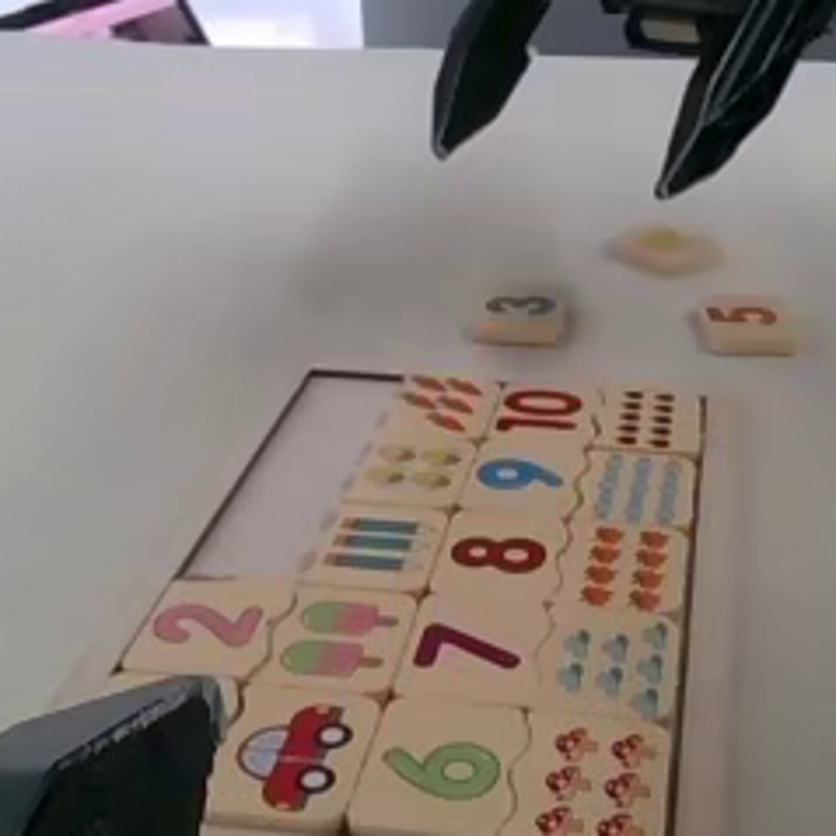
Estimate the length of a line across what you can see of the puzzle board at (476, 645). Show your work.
Actual size ≈ 12.7 cm
Edge pixels: (113, 627), (728, 658)
Size in pixels = sqrt((728 - 113)^2 + (658 - 627)^2) = 616 px
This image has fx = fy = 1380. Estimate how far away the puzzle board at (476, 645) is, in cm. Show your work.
Distance from the camera = focal length * actual size / size in pixels = 1380 * 12.7 / 616 = 28.5 cm
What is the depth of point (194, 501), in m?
0.33
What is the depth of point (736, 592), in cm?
30.6
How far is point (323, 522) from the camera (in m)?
0.32
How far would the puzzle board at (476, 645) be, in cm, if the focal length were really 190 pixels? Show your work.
Distance from the camera = focal length * actual size / size in pixels = 190 * 12.7 / 616 = 3.9 cm
